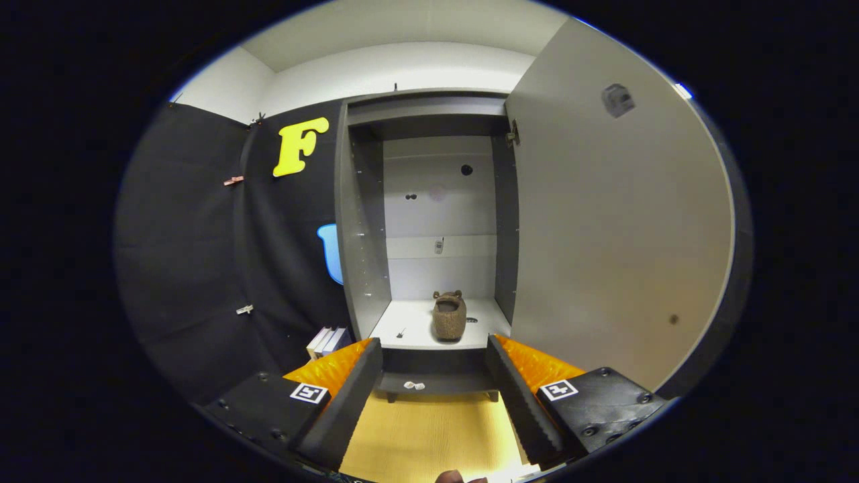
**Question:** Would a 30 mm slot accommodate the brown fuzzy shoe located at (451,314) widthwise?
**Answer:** No

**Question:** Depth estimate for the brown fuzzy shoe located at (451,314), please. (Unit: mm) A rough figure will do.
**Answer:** 457 mm

